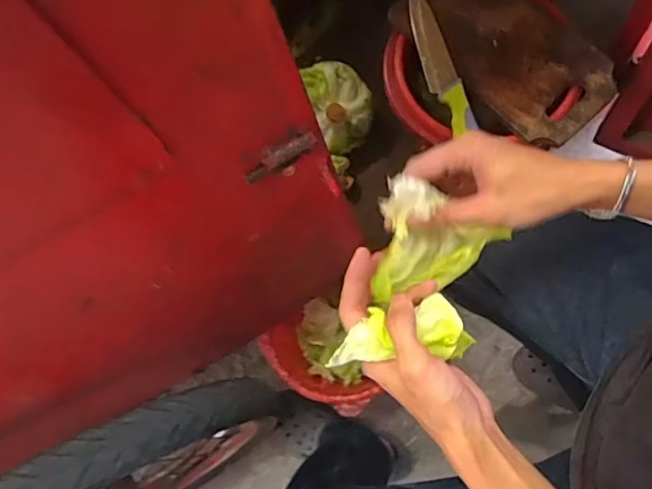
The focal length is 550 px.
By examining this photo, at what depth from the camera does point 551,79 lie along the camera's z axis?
0.65 m

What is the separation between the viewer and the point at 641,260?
51.1 centimetres

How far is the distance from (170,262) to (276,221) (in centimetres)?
11.1

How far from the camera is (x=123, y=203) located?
425 millimetres

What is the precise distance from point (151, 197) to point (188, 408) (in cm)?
38.0

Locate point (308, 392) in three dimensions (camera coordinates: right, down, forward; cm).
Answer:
(-2.4, 23.4, 86.0)

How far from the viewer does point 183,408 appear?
0.72 m

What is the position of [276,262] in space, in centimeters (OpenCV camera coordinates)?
(-5.4, 2.3, 67.7)

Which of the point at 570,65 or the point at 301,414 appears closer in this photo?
the point at 570,65

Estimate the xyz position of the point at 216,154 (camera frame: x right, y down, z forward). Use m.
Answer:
(-0.080, -0.067, 0.444)

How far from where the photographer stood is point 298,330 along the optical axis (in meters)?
1.00

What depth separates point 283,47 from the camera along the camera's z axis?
378 mm

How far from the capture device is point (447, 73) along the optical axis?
2.195 feet

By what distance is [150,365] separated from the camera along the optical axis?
0.75m

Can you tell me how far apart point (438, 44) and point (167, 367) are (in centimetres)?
56.1

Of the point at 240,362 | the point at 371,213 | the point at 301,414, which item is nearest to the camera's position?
the point at 371,213

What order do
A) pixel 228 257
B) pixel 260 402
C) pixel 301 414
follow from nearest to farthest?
pixel 228 257, pixel 260 402, pixel 301 414

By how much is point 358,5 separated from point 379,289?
78.6cm

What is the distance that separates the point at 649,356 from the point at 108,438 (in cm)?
60.1

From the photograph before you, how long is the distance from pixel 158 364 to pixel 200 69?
50.3 centimetres

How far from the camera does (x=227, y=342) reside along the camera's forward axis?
82.7 centimetres

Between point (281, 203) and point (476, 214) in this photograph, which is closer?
point (476, 214)

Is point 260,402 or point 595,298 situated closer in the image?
point 595,298
